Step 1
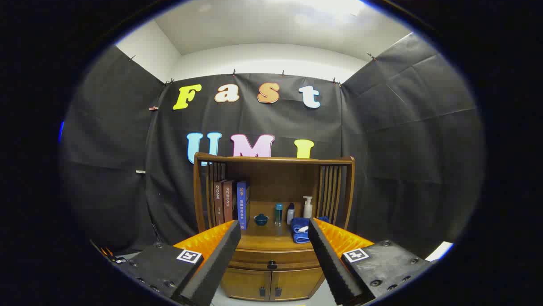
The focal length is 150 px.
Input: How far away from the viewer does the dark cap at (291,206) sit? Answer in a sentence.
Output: The dark cap at (291,206) lies at roughly 68.6 centimeters from the camera.
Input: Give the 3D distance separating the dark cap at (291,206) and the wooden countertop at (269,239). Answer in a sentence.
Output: The distance of the dark cap at (291,206) from the wooden countertop at (269,239) is about 22.8 centimeters.
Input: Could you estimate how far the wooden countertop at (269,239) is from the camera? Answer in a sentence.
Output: By my estimate, the wooden countertop at (269,239) is 51.5 centimeters from the camera.
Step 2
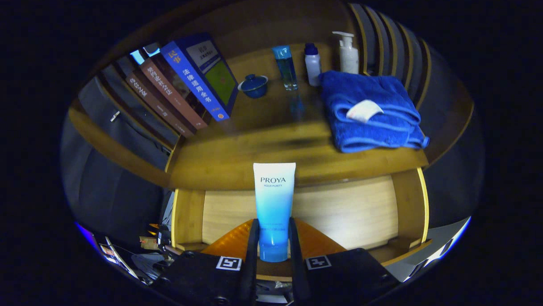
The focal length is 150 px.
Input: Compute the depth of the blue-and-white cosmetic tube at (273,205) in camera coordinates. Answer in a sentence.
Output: The distance between the lens and the blue-and-white cosmetic tube at (273,205) is 13.9 centimeters.
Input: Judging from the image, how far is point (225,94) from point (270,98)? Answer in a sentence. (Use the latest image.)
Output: From point (225,94) to point (270,98) it is 11.0 centimeters.
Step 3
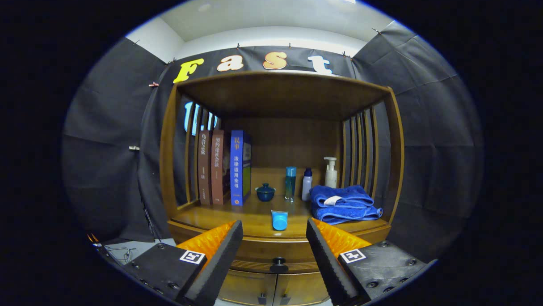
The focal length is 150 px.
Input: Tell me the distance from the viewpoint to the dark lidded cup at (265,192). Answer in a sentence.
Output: The range from the camera to the dark lidded cup at (265,192) is 47.3 centimeters.
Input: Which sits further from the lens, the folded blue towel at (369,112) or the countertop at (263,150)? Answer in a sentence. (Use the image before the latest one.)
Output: Between the countertop at (263,150) and the folded blue towel at (369,112), the one lying at greater depth is the countertop.
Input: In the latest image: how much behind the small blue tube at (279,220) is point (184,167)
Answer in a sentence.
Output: The depth of point (184,167) exceeds that of the small blue tube at (279,220) by 61.3 centimeters.
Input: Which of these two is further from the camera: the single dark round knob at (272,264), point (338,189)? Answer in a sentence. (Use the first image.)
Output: Of the two, the single dark round knob at (272,264) and point (338,189), the farther is point (338,189).
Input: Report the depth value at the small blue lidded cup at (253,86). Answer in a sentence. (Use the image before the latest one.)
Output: The small blue lidded cup at (253,86) is at a depth of 30.0 centimeters.
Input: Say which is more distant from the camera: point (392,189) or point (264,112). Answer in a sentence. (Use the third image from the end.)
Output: From the camera's viewpoint, the farther of point (392,189) and point (264,112) is point (264,112).
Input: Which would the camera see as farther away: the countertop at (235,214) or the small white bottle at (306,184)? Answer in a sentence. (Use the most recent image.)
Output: In terms of distance to the camera, between the countertop at (235,214) and the small white bottle at (306,184) the larger belongs to the small white bottle.
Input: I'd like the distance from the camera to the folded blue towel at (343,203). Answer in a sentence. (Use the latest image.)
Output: From where the picture was taken, the folded blue towel at (343,203) is about 29.6 centimeters away.
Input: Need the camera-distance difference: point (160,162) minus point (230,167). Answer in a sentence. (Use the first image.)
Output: Compared with point (230,167), point (160,162) is farther from the lens by 25.4 centimeters.
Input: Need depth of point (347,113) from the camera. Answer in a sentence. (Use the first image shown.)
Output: The camera's distance to point (347,113) comes out to 123.2 centimeters.
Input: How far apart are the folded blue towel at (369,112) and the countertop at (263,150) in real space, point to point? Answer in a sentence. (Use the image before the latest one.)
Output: Measured point to point, the folded blue towel at (369,112) and the countertop at (263,150) are 18.2 centimeters apart.
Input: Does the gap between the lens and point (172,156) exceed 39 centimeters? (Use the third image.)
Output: No
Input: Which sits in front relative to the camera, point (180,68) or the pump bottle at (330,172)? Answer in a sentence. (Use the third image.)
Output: In the comparison between point (180,68) and the pump bottle at (330,172), the closer to the camera is the pump bottle at (330,172).
